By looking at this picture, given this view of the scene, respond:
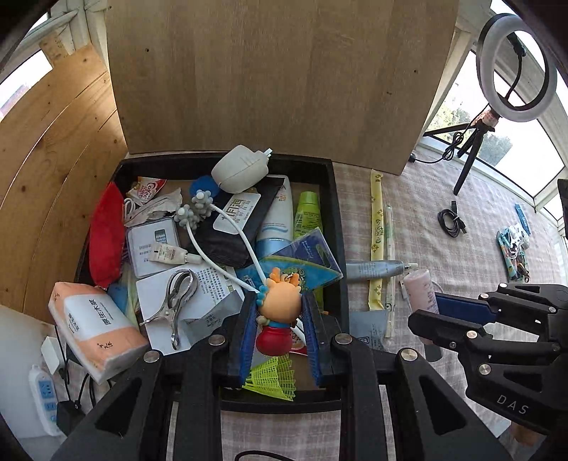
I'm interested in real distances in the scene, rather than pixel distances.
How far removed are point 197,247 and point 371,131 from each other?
317mm

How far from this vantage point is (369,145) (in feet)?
1.081

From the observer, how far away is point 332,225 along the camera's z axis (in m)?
0.263

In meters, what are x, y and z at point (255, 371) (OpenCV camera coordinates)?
(-0.024, 0.126, 0.183)

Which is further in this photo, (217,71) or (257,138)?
(257,138)

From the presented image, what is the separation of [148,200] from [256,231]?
7.42 inches

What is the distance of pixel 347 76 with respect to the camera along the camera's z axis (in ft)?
0.781

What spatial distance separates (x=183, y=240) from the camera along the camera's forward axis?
260 millimetres

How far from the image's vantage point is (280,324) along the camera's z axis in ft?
0.369

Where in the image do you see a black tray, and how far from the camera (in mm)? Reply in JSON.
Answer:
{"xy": [333, 198], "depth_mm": 273}

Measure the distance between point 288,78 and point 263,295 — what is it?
0.973ft

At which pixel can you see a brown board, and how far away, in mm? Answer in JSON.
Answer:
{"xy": [277, 78], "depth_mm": 251}

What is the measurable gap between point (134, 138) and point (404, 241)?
52.3cm

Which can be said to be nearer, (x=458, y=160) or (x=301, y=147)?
(x=301, y=147)

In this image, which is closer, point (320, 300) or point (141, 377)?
point (141, 377)

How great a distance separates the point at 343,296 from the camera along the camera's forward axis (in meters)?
0.220

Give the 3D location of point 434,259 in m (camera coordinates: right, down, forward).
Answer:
(0.258, 0.031, 0.300)

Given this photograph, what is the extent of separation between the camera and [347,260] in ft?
0.929

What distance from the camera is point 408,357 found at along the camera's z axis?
63mm
